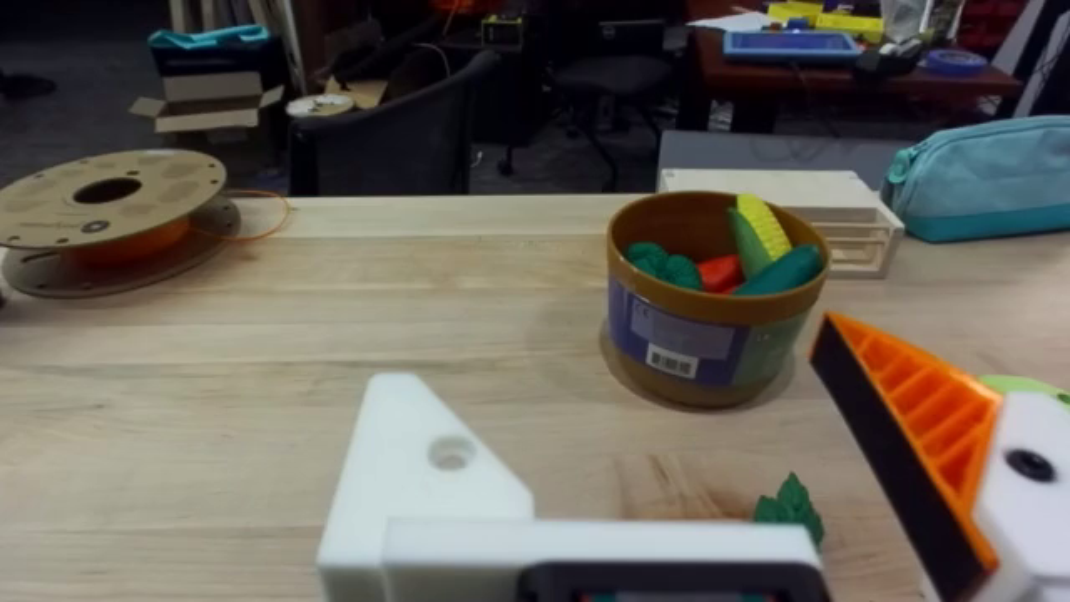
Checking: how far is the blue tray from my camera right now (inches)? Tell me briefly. 56.4 inches, roughly.
